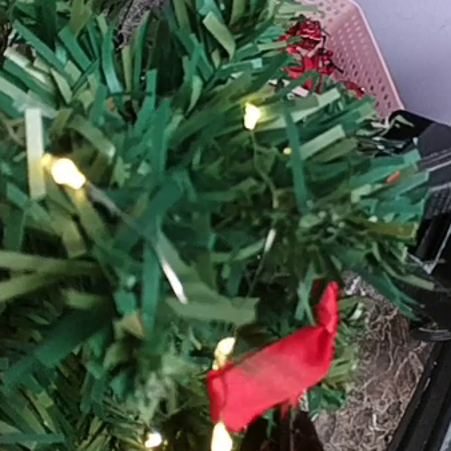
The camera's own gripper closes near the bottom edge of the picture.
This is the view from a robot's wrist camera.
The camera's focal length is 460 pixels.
**The ribbon near <274, 375> is the target. How far do I shift sideways and vertically to align?**
left by 2 millimetres and up by 20 millimetres

